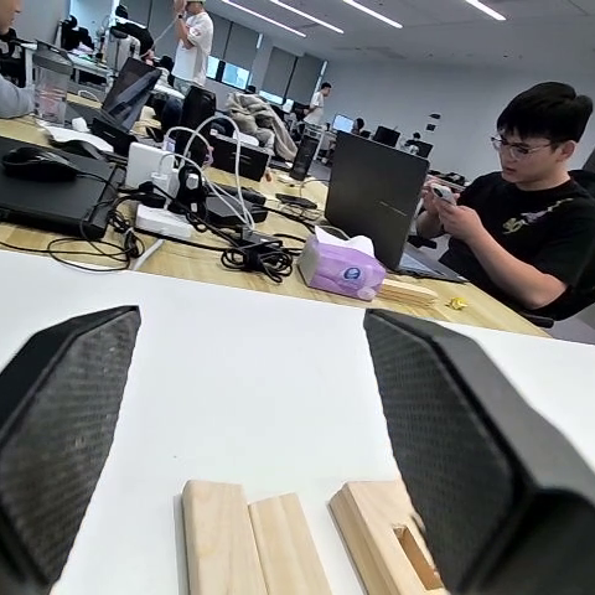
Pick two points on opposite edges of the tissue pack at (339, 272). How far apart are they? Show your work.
Physical size ~ 9.1 cm
Endpoints: (331, 292), (351, 246)
Apparent size = sqrt((351 - 331)**2 + (292 - 246)**2) = 50 px
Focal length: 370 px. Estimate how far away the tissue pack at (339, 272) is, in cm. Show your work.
Distance = focal length * physical size / apparent size = 370 * 9.1 / 50 = 67.3 cm
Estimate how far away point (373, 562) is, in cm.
23.4
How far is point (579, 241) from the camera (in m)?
0.984
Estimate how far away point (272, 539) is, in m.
0.223
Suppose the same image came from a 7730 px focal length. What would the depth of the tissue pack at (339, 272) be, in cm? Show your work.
Distance = focal length * physical size / apparent size = 7730 * 9.1 / 50 = 1406.9 cm
